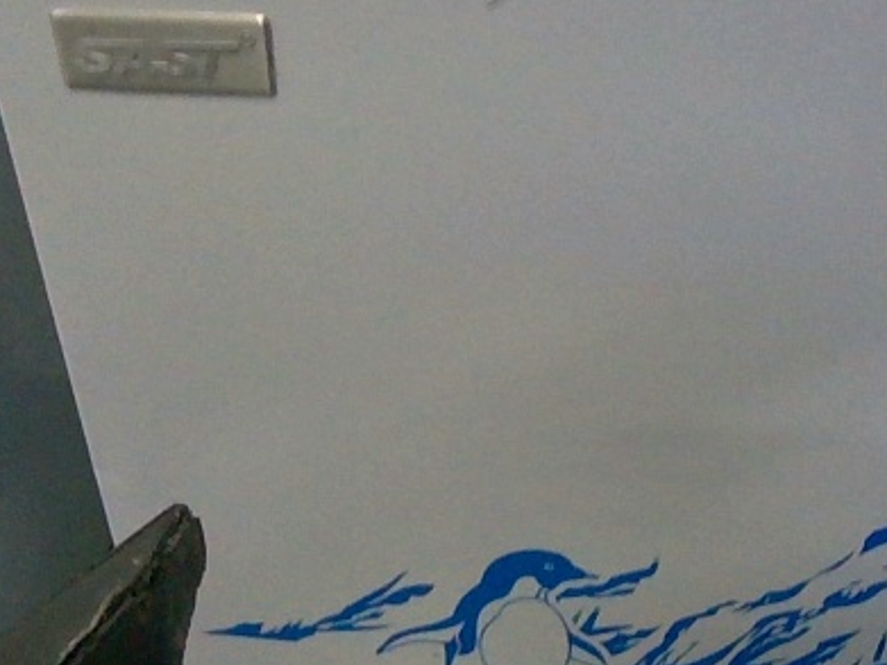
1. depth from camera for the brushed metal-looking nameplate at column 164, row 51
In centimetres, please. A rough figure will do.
28 cm.
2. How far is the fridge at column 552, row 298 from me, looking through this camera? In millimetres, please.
312 mm.
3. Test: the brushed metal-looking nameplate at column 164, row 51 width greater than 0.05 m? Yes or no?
No.
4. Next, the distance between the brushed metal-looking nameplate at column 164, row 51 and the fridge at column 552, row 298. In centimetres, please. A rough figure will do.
15 cm.
